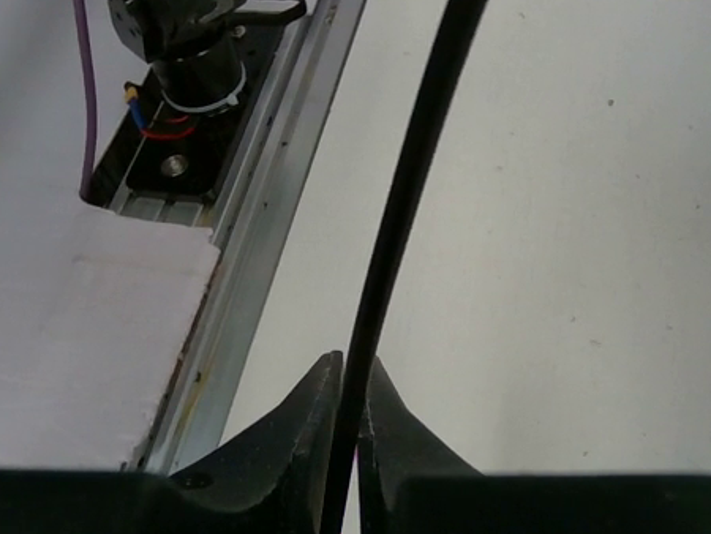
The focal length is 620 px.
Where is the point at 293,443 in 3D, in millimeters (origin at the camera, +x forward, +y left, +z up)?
(90, 9, -26)

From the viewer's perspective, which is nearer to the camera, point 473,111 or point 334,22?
point 473,111

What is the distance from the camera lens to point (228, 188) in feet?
1.495

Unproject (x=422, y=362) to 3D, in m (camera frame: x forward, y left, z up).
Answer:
(0.363, -0.040, -0.057)

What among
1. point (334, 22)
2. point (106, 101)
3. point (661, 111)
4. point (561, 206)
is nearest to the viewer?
point (561, 206)

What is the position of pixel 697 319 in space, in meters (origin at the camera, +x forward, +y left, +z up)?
(0.357, -0.203, -0.031)

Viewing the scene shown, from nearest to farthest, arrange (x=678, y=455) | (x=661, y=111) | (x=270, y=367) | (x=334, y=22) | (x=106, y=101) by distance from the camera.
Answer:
(x=678, y=455) → (x=270, y=367) → (x=661, y=111) → (x=106, y=101) → (x=334, y=22)

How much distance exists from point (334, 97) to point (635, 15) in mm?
256

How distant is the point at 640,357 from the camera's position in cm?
34.9

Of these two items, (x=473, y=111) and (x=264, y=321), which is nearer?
(x=264, y=321)

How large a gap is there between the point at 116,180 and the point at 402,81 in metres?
0.232

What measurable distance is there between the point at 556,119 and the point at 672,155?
8.4 cm

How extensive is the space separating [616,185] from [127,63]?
1.352ft

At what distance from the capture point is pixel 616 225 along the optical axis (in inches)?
15.72

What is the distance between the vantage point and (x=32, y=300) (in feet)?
1.374

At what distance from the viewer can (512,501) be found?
32 mm

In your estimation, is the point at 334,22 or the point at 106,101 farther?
the point at 334,22

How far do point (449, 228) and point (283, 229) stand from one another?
0.375 feet

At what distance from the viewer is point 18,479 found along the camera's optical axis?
0.034 metres

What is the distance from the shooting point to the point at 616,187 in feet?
1.364

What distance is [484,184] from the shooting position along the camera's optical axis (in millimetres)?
430

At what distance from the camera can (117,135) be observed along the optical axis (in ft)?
1.638

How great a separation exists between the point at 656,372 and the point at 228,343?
0.258m
